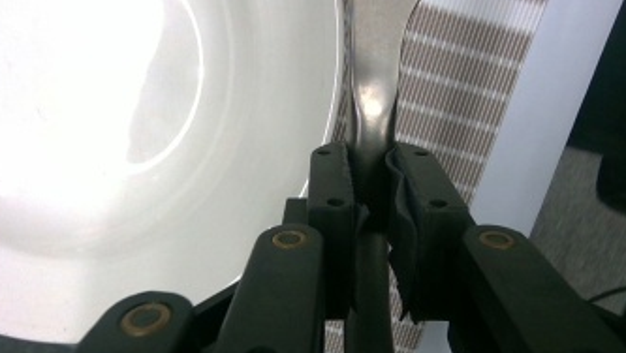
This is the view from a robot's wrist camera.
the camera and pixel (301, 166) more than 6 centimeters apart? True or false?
True.

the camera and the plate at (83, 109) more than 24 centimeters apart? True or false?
False.

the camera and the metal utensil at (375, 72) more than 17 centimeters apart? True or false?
False.

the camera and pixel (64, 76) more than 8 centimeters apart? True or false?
True.

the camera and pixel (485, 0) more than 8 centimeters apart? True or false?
True.

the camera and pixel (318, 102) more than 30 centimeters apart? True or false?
False.

